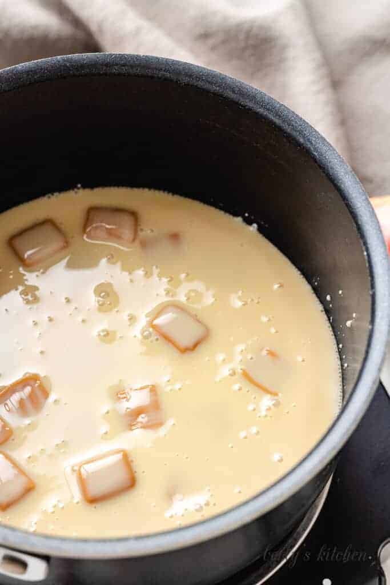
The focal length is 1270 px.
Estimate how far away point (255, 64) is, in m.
0.533
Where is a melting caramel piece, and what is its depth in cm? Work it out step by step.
Position in the image: (38, 243)
Endpoints: (15, 251), (63, 234)
Span in the image = sqrt((63 - 15)^2 + (251 - 234)^2) = 51 px
Actual span ≈ 2.0 cm
Depth = focal length * actual span / span in the image = 1270 * 2.0 / 51 = 49.8 cm
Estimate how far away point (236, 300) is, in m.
0.480
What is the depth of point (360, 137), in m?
0.542
